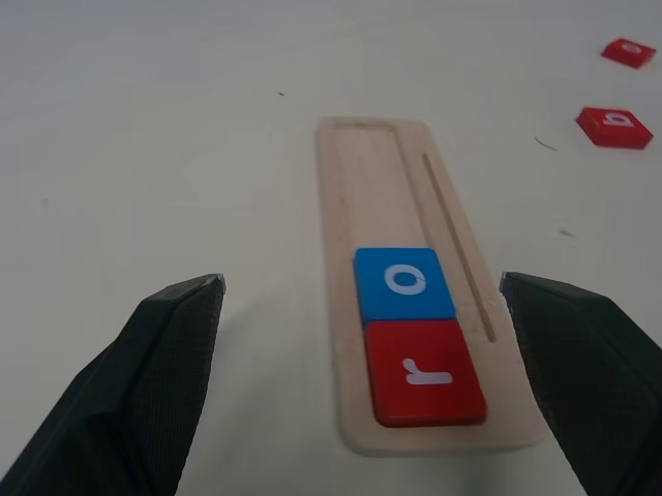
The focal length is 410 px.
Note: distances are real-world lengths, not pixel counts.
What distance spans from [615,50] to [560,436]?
0.337 metres

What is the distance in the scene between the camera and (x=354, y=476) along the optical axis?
10.8cm

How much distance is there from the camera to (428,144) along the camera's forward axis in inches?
8.70

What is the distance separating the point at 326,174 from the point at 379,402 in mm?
115

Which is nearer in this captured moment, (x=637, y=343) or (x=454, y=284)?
(x=637, y=343)

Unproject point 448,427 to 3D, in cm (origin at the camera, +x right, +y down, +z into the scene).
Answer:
(3.3, 5.0, 11.6)

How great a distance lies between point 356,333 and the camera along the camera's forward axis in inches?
5.41

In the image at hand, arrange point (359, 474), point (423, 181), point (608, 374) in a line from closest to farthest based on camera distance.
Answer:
point (608, 374) < point (359, 474) < point (423, 181)

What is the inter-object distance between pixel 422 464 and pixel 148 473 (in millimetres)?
75

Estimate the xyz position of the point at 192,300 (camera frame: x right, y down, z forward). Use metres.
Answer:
(-0.028, 0.010, 0.083)

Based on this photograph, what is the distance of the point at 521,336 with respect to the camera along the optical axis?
9.5 cm

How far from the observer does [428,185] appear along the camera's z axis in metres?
0.196

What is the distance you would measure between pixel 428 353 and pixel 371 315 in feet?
0.068

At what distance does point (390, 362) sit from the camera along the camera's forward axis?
0.122m

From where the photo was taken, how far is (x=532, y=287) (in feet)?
0.298

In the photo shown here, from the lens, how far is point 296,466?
0.355 feet

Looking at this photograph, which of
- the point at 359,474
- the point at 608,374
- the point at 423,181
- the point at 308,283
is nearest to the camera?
the point at 608,374

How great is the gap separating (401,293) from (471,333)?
0.092 feet

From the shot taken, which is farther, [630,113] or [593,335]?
[630,113]

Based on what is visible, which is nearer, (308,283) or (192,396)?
(192,396)

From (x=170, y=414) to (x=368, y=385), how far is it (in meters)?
0.068

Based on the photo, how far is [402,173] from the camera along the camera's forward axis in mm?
202

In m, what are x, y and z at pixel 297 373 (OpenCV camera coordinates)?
(-0.010, 0.038, 0.127)
